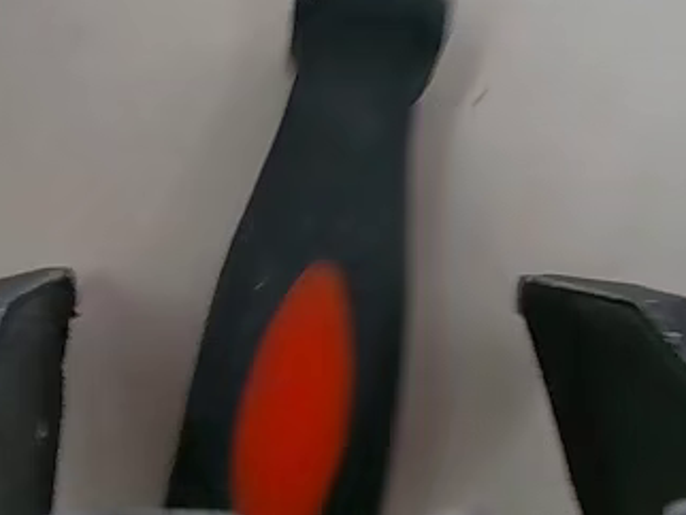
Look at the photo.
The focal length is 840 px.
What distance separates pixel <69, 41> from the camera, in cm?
approx. 11.9 cm

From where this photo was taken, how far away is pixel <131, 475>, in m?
approx. 0.099 m

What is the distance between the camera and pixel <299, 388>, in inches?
approx. 3.8 in

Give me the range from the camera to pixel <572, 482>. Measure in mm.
approx. 98 mm

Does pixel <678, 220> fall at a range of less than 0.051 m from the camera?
no

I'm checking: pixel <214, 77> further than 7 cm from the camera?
yes

